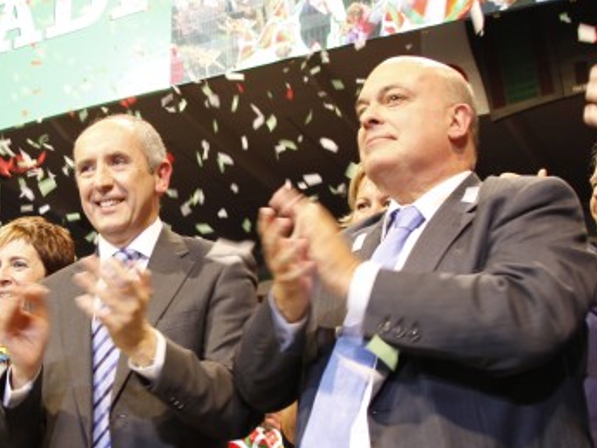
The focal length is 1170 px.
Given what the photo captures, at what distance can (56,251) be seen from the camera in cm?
328

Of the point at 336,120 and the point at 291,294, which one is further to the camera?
the point at 336,120

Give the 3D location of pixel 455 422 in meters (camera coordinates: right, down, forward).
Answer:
(0.25, 0.32, 1.93)

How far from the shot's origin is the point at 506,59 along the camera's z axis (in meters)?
7.75

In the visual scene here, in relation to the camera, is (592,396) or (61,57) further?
(61,57)

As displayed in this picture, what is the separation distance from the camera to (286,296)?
210 cm

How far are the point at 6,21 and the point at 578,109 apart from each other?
13.5 feet

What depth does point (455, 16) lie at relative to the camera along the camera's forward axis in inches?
245

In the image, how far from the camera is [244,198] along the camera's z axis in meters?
11.1

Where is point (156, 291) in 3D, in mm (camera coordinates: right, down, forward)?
(-321, 153, 2621)

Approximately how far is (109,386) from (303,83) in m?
6.28

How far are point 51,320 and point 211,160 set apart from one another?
757 centimetres

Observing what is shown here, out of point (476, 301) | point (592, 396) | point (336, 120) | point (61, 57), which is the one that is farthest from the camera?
point (336, 120)

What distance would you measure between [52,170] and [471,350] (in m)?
8.52

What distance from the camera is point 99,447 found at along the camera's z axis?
247 cm

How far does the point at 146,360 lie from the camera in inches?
86.4

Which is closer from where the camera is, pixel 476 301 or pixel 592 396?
pixel 476 301

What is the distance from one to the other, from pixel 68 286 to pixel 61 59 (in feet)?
15.7

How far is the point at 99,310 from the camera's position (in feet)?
7.00

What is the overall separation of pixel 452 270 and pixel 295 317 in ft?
0.95

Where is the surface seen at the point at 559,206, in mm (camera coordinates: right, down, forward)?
(445, -29, 2109)

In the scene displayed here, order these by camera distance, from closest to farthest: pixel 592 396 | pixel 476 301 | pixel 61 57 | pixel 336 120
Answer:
1. pixel 476 301
2. pixel 592 396
3. pixel 61 57
4. pixel 336 120

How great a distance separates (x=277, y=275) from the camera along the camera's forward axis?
2.03m
